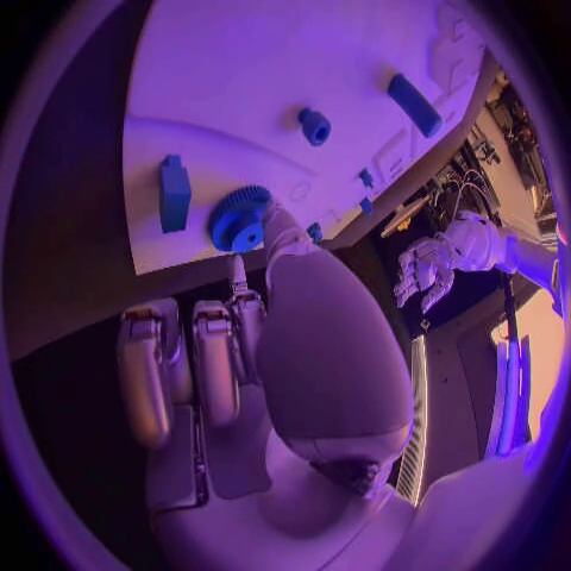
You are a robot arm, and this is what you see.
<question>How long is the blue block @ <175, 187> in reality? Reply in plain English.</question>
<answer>3.2 centimeters.</answer>
